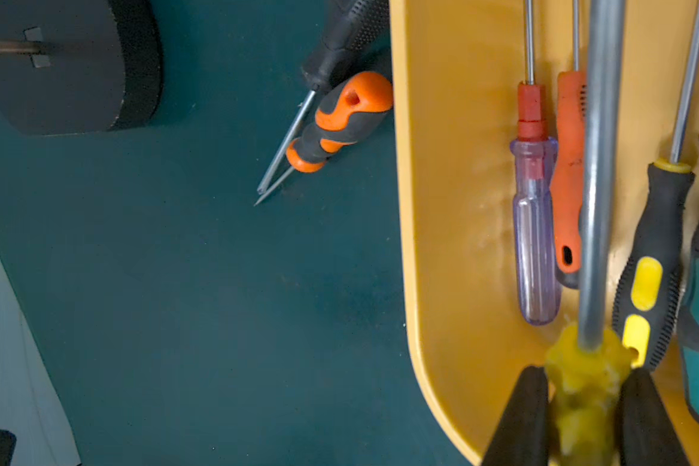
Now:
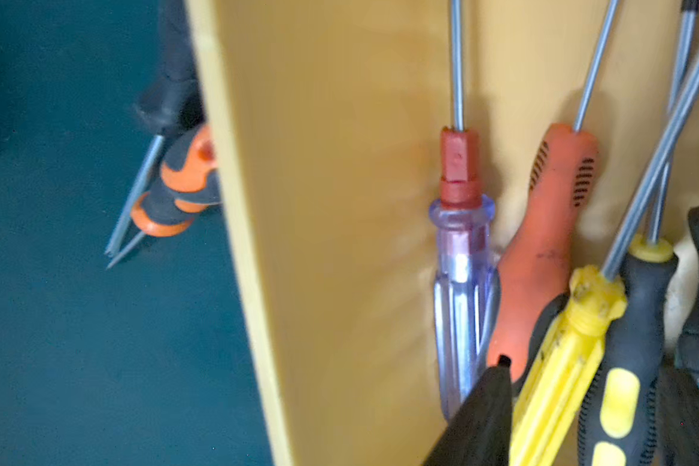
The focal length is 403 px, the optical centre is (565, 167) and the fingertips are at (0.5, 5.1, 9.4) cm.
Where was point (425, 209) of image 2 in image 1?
[507, 143]
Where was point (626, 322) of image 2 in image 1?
[652, 218]
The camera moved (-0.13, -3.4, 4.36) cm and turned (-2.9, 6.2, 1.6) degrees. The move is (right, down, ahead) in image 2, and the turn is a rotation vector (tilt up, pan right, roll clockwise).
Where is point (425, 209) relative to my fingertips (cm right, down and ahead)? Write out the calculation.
Same point in image 1: (507, 143)
Lens distortion: small
With the camera's turn undone = (507, 143) rotated by (2.9, -6.2, -1.6) degrees = (460, 124)
Disparity in y = 124 - 209 = -85 px
Pixels from centre = 124 - 167 = -43 px
Depth = (focal length × move down - pixels from centre × move ahead) / disparity = (403 × (-3.4) - (-43) × 4.36) / (-85) = (-1370.2 - (-187.48)) / (-85) = -1182.72 / (-85) = 13.9 cm
Right of the camera ≈ -4.8 cm
Down from the camera ≈ 1.3 cm
Offset = (right, down, depth) - fingertips = (-4.8, 1.3, 13.9) - (0.5, 5.1, 9.4) = (-5.3, -3.8, 4.5) cm
Between the fingers? no
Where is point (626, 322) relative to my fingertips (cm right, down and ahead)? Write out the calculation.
Same point in image 1: (652, 218)
Lens distortion: small
With the camera's turn undone = (652, 218) rotated by (2.9, -6.2, -1.6) degrees = (608, 195)
Disparity in y = 195 - 322 = -127 px
Pixels from centre = 195 - 167 = 28 px
Depth = (focal length × move down - pixels from centre × move ahead) / disparity = (403 × (-3.4) - 28 × 4.36) / (-127) = (-1370.2 - 122.08) / (-127) = -1492.28 / (-127) = 11.8 cm
Right of the camera ≈ 1.8 cm
Down from the camera ≈ 4.2 cm
Offset = (right, down, depth) - fingertips = (1.8, 4.2, 11.8) - (0.5, 5.1, 9.4) = (1.3, -0.9, 2.4) cm
Between the fingers? no
